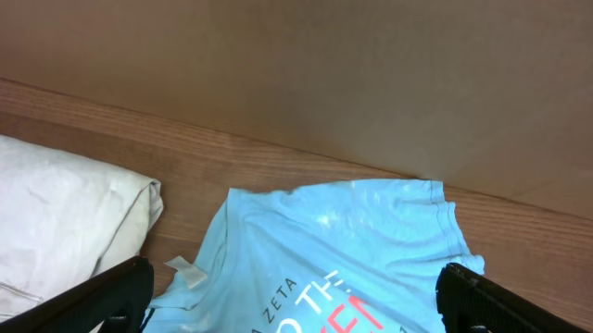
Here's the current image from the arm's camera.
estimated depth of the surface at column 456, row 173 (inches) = 16.4
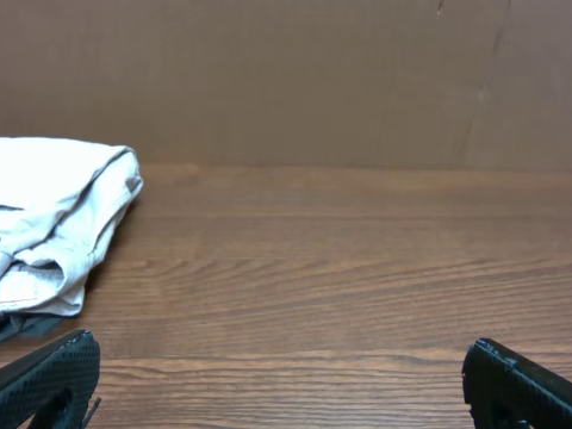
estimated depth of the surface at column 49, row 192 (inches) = 14.2
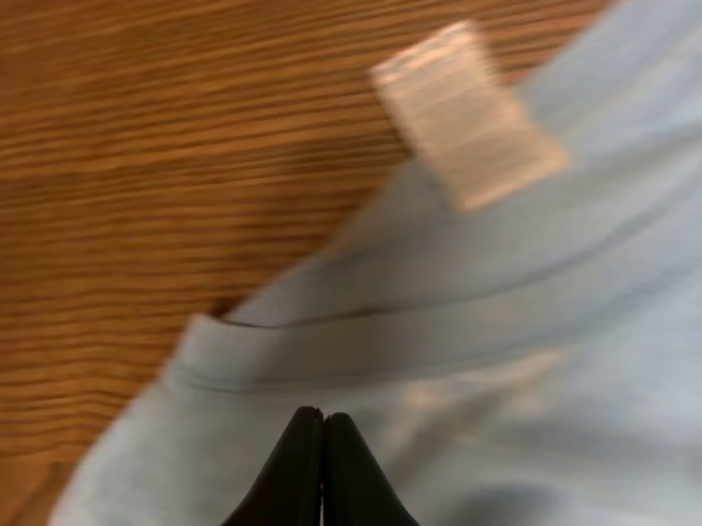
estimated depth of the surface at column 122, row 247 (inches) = 5.6
